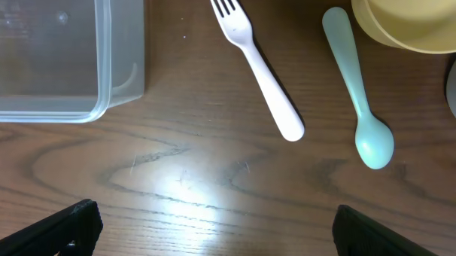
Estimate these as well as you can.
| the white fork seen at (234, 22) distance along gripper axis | 0.178 metres |
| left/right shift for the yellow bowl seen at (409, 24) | 0.173 metres to the right |
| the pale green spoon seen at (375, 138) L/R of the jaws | right |
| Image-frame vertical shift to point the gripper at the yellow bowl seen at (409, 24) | up |
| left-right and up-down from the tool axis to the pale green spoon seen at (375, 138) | 0.153 metres to the right and 0.030 metres down |
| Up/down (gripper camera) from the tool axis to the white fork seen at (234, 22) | up |
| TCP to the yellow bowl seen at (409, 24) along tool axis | 0.164 metres |
